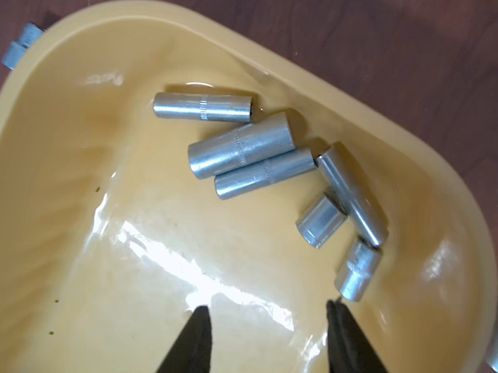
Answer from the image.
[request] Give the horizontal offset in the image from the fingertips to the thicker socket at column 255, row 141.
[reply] About 1.1 centimeters left.
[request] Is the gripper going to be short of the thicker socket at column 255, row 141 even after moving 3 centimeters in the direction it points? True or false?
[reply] True.
